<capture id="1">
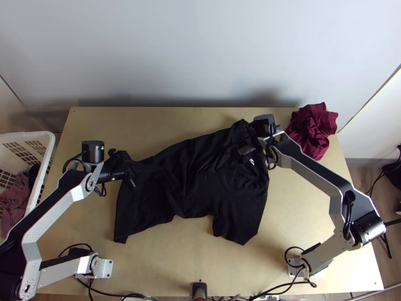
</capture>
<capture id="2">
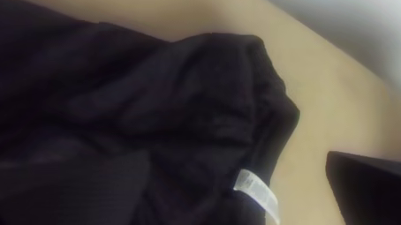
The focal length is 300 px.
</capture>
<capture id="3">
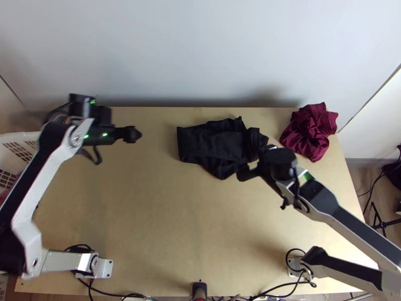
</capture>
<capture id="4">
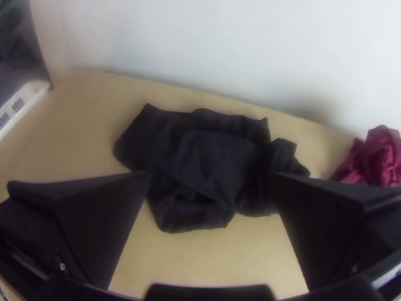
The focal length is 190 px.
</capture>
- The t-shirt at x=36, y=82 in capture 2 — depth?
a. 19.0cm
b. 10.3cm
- a
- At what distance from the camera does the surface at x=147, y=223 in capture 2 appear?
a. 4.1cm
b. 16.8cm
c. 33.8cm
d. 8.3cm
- b
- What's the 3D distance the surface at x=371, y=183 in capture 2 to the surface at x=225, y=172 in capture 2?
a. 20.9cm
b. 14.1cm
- b
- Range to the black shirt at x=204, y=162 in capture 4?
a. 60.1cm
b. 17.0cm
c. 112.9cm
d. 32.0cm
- d
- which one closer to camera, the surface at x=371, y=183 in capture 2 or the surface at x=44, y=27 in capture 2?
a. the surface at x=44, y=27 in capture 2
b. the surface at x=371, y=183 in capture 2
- b
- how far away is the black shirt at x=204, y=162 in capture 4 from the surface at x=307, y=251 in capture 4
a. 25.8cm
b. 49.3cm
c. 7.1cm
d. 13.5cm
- a
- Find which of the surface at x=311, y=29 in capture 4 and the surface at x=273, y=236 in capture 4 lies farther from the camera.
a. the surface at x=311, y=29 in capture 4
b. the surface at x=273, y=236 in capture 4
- a
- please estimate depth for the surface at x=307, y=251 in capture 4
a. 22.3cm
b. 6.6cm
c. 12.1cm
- b
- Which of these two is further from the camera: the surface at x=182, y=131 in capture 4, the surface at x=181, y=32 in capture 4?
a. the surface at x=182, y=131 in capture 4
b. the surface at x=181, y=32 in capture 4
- b
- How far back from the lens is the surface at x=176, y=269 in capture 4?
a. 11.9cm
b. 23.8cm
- b
